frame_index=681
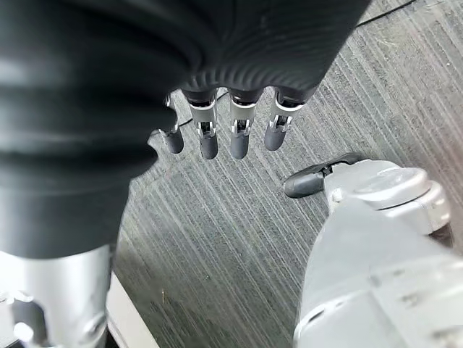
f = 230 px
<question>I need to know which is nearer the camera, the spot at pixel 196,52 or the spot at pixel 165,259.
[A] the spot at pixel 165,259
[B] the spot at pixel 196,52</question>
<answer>[B]</answer>
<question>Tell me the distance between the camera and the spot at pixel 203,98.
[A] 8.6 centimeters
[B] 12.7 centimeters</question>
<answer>[B]</answer>
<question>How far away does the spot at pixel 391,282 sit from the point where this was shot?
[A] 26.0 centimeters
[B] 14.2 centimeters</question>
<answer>[B]</answer>
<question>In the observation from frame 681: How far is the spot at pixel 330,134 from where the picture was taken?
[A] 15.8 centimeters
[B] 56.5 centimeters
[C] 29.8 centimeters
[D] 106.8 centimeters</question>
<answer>[B]</answer>
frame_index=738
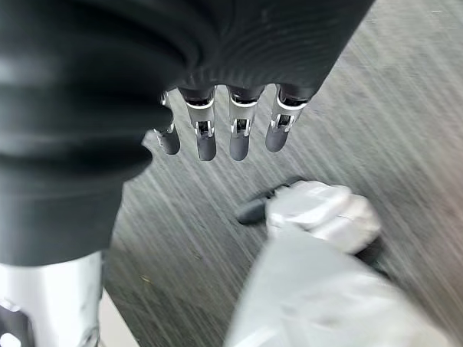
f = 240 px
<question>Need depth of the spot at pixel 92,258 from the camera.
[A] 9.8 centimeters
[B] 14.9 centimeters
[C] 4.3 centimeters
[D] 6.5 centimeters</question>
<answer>[D]</answer>
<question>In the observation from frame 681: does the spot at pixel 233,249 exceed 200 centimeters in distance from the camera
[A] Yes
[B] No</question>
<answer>[B]</answer>
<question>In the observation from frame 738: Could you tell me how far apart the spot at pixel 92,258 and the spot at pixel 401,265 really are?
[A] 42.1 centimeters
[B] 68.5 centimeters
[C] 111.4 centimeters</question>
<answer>[B]</answer>
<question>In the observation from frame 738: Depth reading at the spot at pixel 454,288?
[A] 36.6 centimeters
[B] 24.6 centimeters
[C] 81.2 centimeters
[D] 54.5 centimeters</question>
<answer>[D]</answer>
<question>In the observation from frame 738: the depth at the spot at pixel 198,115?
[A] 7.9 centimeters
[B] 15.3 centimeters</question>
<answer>[B]</answer>
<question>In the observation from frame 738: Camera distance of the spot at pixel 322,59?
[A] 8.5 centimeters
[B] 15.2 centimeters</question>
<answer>[A]</answer>
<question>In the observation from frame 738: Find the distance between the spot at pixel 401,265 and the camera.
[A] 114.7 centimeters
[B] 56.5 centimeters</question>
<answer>[B]</answer>
